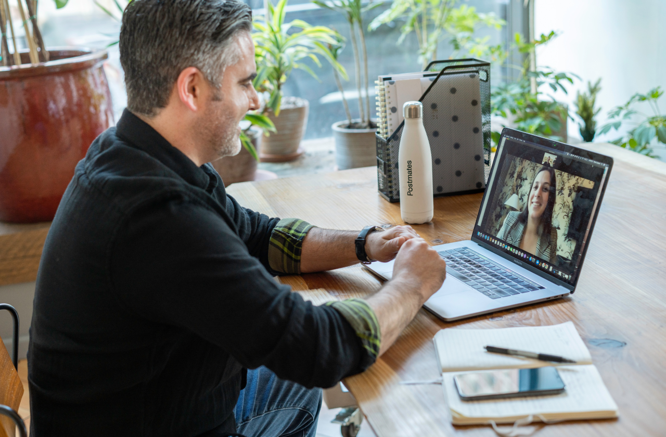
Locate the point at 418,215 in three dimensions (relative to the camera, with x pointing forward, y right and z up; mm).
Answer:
(1347, 199, 8)

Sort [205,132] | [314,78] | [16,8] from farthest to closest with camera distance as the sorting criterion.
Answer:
[314,78] > [16,8] > [205,132]

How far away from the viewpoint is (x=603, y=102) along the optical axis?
2.89m

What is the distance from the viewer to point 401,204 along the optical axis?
1374 mm

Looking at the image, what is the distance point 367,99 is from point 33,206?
1691 mm

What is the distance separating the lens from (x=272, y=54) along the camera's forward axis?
274 cm

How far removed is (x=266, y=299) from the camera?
30.3 inches

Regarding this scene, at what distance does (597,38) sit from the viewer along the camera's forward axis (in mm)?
2824

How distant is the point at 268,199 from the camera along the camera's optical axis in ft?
5.14

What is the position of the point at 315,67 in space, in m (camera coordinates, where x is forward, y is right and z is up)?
(3.31, -0.10, 0.86)

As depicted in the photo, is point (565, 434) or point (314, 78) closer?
point (565, 434)

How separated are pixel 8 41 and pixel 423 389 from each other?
2749 millimetres

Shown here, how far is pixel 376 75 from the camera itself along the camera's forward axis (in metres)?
3.34

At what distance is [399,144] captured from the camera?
1364 millimetres

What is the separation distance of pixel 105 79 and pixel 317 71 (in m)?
1.43

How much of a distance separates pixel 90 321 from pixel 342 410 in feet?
3.18

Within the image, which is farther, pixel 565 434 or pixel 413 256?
pixel 413 256

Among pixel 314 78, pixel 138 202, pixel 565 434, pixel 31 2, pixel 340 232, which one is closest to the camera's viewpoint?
pixel 565 434

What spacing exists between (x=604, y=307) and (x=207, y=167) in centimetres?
74

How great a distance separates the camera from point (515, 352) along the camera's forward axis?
0.80 meters

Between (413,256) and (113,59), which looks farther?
(113,59)

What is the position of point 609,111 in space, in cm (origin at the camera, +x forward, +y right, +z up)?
(283, 135, 52)

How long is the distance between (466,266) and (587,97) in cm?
205
